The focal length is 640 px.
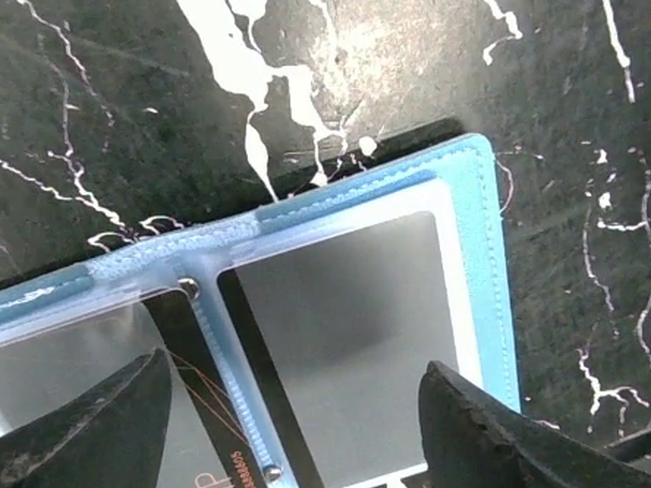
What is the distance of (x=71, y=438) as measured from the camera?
89mm

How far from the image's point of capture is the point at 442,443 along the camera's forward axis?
0.403 feet

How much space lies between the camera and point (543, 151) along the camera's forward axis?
0.169 m

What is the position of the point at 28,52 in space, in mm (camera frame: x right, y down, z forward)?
(-60, -39, 129)

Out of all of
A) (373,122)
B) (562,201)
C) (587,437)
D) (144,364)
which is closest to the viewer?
(144,364)

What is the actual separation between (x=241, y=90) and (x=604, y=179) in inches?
4.04

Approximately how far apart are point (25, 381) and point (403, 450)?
0.111m

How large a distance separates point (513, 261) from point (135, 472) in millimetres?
117

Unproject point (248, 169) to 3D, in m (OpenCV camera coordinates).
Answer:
(-0.018, -0.017, 0.151)

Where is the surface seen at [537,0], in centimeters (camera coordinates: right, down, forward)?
(4.8, -5.6, 15.1)

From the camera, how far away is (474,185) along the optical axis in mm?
165

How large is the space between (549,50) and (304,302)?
0.085 meters

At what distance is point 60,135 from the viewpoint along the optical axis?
0.450 feet

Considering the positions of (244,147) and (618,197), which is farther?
(618,197)

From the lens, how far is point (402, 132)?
157 mm

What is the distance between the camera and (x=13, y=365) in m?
0.152

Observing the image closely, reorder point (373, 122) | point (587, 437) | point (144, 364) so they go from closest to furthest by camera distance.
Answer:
point (144, 364), point (373, 122), point (587, 437)

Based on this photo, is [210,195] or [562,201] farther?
[562,201]

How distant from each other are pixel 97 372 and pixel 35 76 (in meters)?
0.072

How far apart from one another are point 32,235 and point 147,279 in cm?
2.8

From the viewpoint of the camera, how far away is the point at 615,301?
19.9cm

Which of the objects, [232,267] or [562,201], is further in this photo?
[562,201]

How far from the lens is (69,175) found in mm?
141
